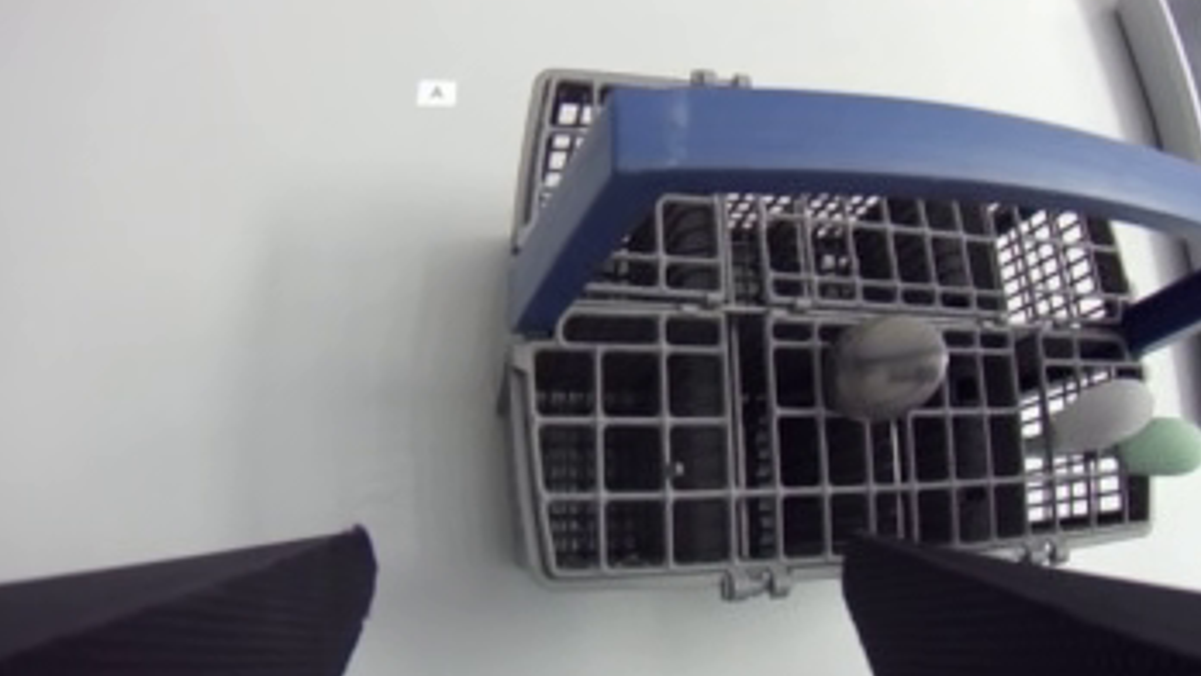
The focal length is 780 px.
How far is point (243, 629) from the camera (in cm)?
7.1
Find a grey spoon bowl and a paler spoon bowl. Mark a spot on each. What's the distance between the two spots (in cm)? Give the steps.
Grey spoon bowl: at (892, 363), depth ≈ 19.6 cm
Paler spoon bowl: at (1126, 422), depth ≈ 19.9 cm
Gap across the image ≈ 8.4 cm
Depth gap = 19.9 - 19.6 = 0.3 cm
Total distance = √(gap across the image² + depth gap²) = √(8.4² + 0.3²) = 8.4 cm
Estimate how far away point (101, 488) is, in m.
0.276
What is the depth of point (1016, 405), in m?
0.225
